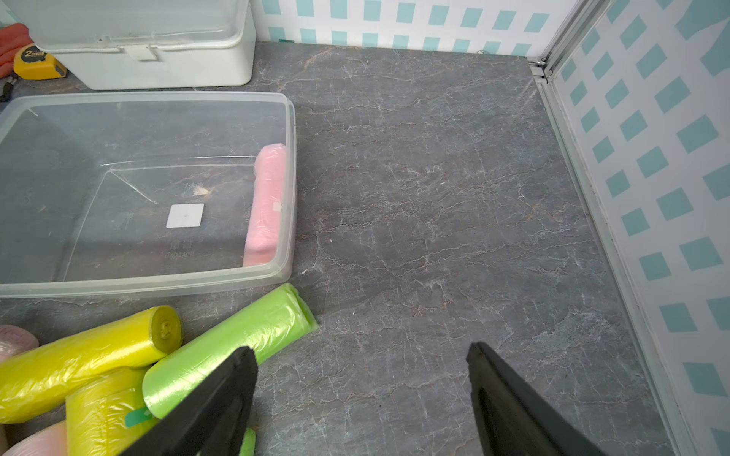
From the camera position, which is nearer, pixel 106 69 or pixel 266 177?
pixel 266 177

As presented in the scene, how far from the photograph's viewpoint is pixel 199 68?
1.293ft

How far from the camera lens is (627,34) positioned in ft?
1.265

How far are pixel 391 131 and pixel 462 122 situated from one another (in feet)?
0.394

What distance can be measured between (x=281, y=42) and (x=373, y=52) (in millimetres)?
185

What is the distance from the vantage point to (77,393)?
8.18 inches

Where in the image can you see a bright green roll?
(232, 347)

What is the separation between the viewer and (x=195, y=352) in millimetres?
230

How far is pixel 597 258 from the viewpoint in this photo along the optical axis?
12.97 inches

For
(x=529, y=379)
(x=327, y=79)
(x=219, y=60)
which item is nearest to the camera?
(x=529, y=379)

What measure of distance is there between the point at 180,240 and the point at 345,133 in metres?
0.261

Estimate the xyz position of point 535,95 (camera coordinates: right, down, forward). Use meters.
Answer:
(0.310, -0.205, 0.450)

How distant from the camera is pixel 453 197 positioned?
357 millimetres

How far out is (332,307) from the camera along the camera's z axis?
0.292 m

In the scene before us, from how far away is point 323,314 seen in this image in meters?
0.289

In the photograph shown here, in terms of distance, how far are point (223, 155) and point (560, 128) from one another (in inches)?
21.28

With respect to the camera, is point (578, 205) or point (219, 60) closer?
point (578, 205)

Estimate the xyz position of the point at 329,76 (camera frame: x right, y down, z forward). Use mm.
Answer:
(-52, -236, 447)
